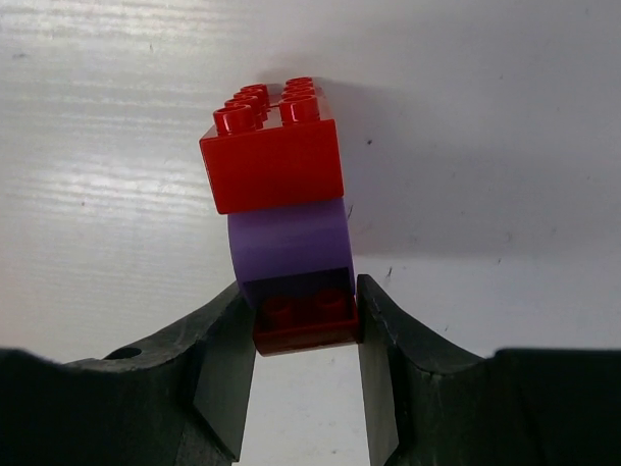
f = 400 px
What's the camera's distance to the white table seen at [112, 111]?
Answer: 146 millimeters
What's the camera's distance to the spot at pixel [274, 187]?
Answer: 100 millimeters
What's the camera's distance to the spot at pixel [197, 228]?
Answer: 167 millimeters
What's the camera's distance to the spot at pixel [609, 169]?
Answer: 152 millimeters
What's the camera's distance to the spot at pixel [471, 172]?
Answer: 154 millimeters
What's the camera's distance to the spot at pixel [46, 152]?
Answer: 153 millimeters
